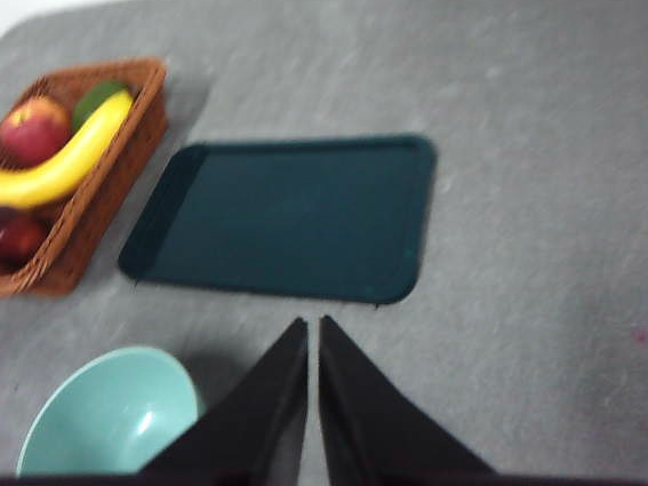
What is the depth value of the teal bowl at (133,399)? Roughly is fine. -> ~14 inches
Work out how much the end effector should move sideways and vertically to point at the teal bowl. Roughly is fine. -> left: 5 inches, down: 7 inches
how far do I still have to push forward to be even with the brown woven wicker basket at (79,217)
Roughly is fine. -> ~12 inches
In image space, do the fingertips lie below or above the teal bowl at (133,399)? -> above
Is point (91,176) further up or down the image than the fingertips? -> up
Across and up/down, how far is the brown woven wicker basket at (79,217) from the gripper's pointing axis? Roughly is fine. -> left: 8 inches, down: 4 inches
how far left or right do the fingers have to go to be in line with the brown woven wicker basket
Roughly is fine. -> left: 8 inches
